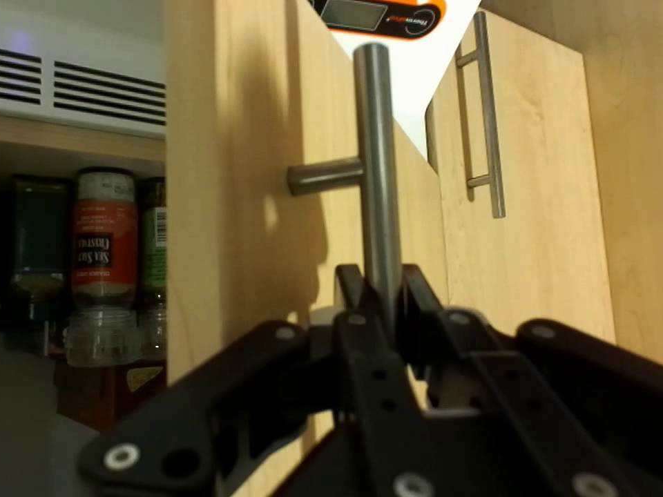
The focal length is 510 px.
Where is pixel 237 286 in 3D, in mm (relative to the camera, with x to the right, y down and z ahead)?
(-26, 11, 139)

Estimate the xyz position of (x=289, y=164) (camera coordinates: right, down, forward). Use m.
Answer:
(-0.015, -0.029, 0.174)

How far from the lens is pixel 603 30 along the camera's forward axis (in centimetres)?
68.9

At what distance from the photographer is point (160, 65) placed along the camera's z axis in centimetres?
34.4

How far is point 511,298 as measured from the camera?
53.6 centimetres

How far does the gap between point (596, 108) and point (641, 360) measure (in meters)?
0.671

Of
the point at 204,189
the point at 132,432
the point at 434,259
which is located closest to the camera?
the point at 132,432

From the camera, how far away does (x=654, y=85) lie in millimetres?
641

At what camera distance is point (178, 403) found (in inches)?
3.68

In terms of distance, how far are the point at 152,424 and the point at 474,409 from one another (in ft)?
0.207

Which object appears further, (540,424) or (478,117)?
(478,117)

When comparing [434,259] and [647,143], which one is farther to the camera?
[647,143]

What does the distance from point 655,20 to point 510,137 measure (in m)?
0.255

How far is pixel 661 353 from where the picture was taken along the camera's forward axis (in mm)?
622

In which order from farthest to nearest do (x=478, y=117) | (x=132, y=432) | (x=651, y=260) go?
(x=651, y=260), (x=478, y=117), (x=132, y=432)

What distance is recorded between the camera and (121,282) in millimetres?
339

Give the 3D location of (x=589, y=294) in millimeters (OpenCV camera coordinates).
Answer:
(308, 55, 634)

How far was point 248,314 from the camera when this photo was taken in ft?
0.466

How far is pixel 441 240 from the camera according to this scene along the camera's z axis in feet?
1.568

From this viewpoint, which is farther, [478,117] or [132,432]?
[478,117]

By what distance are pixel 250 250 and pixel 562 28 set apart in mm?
743

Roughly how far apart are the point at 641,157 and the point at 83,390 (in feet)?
2.233

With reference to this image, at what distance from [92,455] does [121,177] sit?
301mm
